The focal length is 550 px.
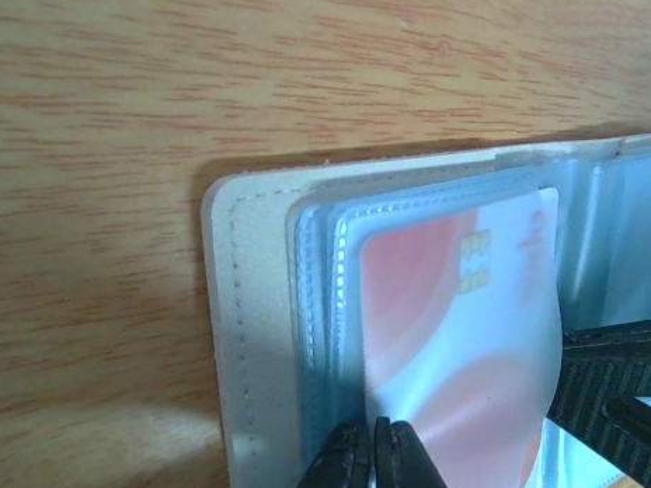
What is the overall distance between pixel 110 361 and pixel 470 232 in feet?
0.20

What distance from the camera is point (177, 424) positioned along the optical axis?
0.272 ft

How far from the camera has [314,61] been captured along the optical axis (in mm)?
83

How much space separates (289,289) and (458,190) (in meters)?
0.04

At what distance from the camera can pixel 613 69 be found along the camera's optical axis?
0.13 meters

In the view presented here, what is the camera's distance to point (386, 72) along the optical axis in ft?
0.30

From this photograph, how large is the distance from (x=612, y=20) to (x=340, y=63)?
0.253ft

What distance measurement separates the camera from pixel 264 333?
8.4 cm

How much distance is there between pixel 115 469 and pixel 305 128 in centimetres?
5.7

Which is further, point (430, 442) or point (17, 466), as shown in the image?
point (430, 442)

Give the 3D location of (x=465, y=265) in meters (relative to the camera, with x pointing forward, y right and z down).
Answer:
(0.099, 0.025, 0.004)

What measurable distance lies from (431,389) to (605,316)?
6.0 centimetres

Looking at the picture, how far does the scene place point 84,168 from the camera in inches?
2.72

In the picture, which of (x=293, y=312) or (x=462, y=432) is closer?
(x=293, y=312)

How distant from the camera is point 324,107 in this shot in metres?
0.09

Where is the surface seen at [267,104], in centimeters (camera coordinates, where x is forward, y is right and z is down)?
(8.0, -0.8, -2.0)

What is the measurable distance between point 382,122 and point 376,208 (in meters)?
0.02

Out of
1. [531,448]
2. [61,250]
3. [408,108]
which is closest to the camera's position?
[61,250]

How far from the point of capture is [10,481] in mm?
72

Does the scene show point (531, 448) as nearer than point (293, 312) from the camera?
No

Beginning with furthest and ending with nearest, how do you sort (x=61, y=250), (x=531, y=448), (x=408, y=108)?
(x=531, y=448) → (x=408, y=108) → (x=61, y=250)

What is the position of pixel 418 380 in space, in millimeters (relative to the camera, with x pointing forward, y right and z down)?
(98, 17, 25)

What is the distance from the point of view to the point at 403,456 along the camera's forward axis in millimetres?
77
